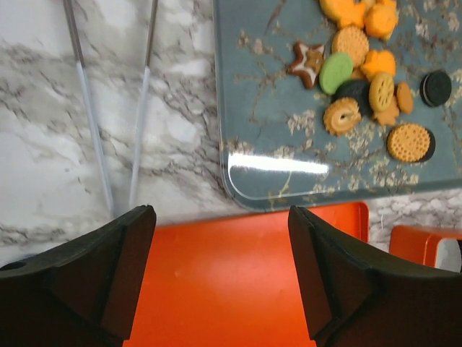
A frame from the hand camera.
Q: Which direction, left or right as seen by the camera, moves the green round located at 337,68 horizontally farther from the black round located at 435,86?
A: Left
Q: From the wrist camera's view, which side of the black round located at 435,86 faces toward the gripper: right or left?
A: Left
